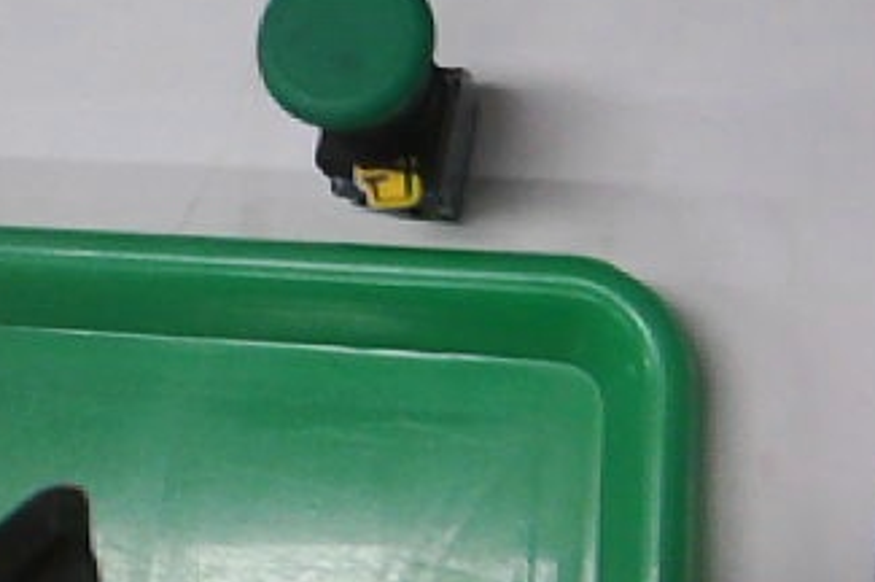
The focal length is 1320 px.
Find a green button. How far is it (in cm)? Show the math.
Position in the image: (351, 30)
Endpoints: (259, 43), (432, 43)
Size in pixels = 432 - 259 = 173 px
Real size ≈ 3.6 cm
Depth = focal length * real size / size in pixels = 1320 * 3.6 / 173 = 27.5 cm
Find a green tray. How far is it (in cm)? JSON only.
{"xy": [386, 475], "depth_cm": 32.4}
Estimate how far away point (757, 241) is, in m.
0.329
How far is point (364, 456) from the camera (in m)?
0.326
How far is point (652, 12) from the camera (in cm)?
35.2
